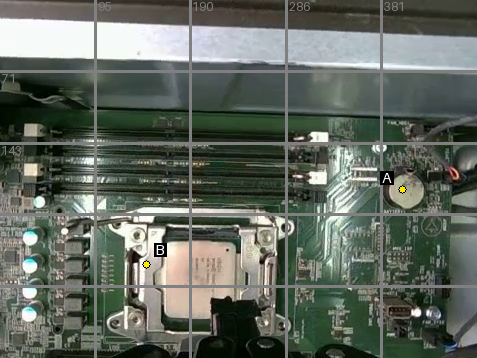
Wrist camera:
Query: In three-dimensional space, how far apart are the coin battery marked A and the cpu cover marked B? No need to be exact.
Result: about 6in
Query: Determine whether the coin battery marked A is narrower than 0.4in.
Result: no
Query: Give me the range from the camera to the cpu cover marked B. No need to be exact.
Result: about 8in
